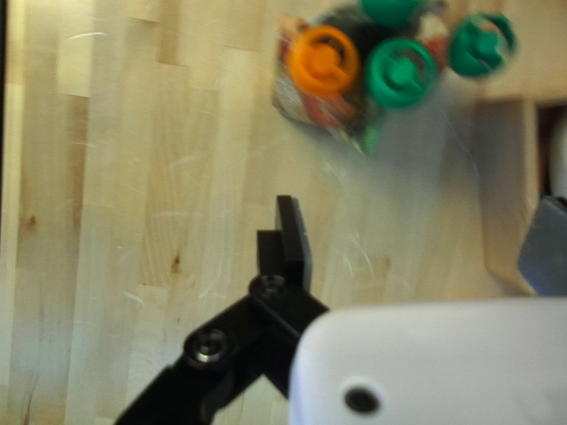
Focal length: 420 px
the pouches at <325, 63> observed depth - 7.9 inches
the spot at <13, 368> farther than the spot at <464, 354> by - 11.9 inches
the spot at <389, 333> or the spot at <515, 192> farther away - the spot at <515, 192>
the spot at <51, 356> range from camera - 14.9 inches
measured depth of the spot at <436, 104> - 14.4 inches
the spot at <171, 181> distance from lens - 14.1 inches
